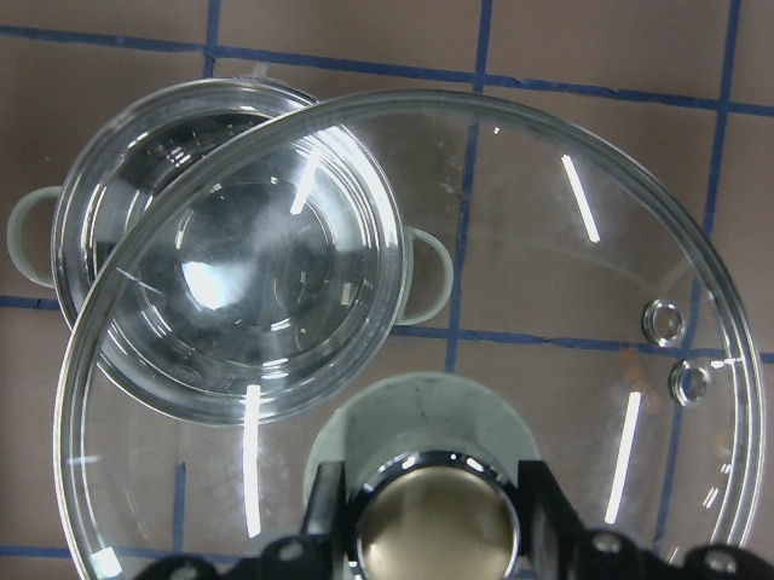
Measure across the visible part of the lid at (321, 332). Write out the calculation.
Real span ≈ 21.9 cm
Edge pixels: (71, 340), (743, 320)
Span in pixels = √((743 − 71)² + (340 − 320)²) = 672 px
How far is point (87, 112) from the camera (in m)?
0.492
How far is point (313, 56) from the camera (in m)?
0.499
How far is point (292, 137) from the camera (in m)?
0.185
